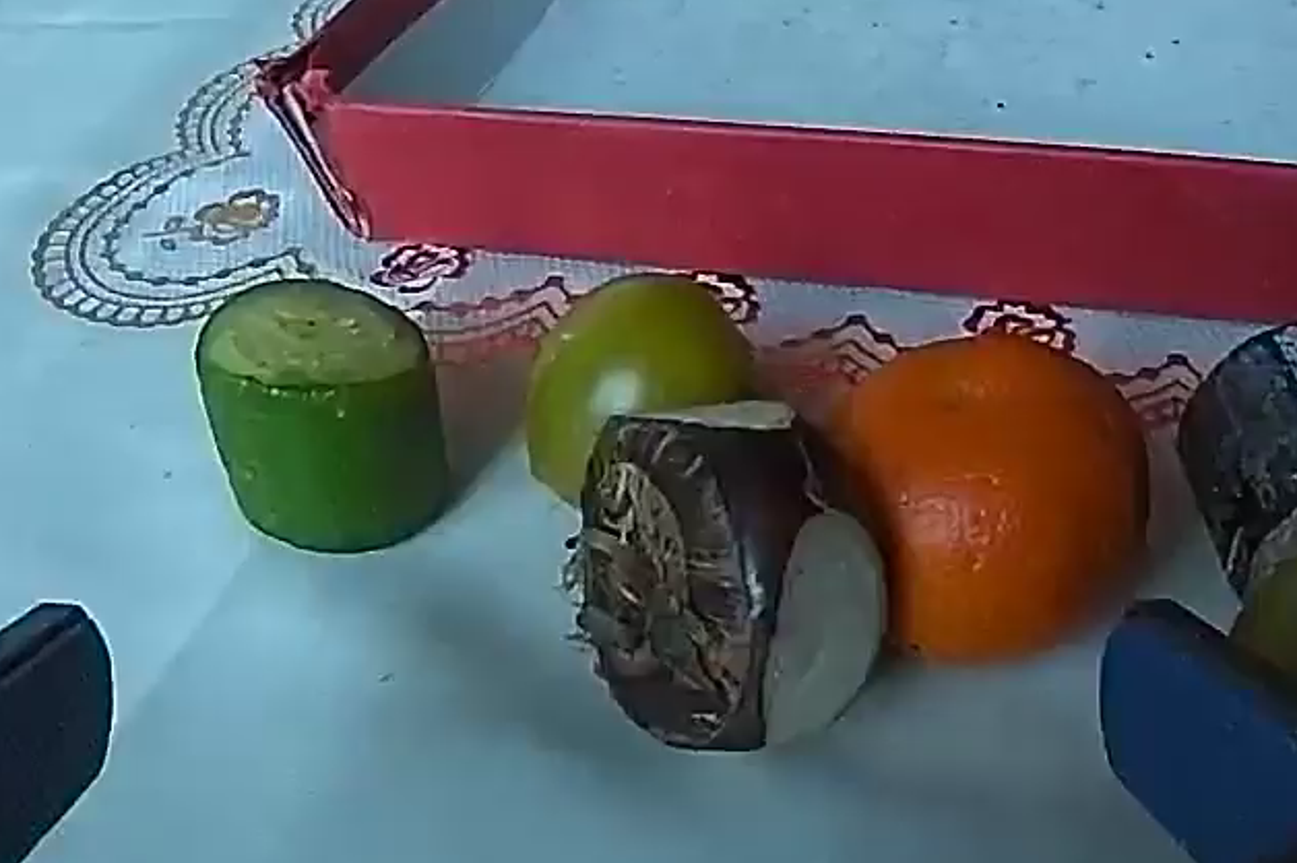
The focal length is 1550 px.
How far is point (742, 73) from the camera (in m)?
0.330
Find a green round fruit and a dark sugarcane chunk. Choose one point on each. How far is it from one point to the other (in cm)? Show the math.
Green round fruit: at (637, 366), depth ≈ 20.1 cm
Dark sugarcane chunk: at (719, 583), depth ≈ 16.3 cm
Gap across the image ≈ 2.2 cm
Depth gap = 20.1 - 16.3 = 3.8 cm
Total distance = √(gap across the image² + depth gap²) = √(2.2² + 3.8²) = 4.4 cm
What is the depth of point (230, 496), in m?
0.227
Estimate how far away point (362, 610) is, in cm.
20.5
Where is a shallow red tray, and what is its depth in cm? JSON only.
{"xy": [1163, 217], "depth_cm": 22.8}
